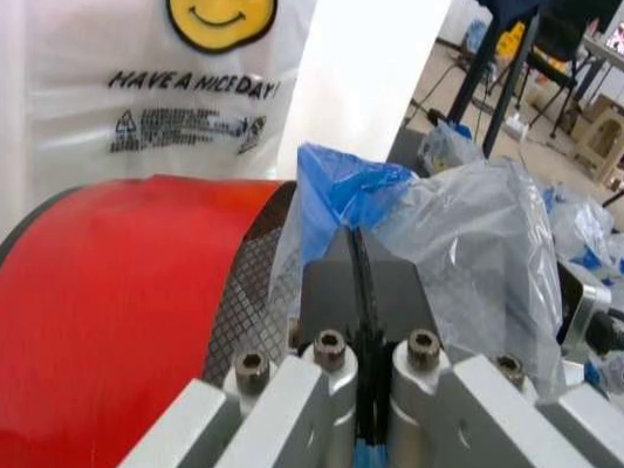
**does the camera sit more than 9 in from the point at (187,74)
A) No
B) Yes**
B) Yes

**How far off is the point at (137,138) from the point at (72,27)?
A) 3.9 in
B) 1.8 in**
A) 3.9 in

**If you measured from the camera, how much farther would the point at (137,138) be than the point at (32,41)?
A) 7.4 in
B) 1.1 in
C) 2.0 in
D) 3.9 in**
D) 3.9 in

**Tell me how far it is between the point at (364,219) and the point at (335,35).
A) 34.7 in
B) 16.1 in
C) 7.5 in**
B) 16.1 in

**Estimate the distance between the camera and the point at (364,219).
A) 6.5 in
B) 2.9 in**
A) 6.5 in

**How far does the point at (14,29) lie from the point of view of this shot?
A) 20.7 in
B) 10.9 in
C) 39.2 in**
B) 10.9 in

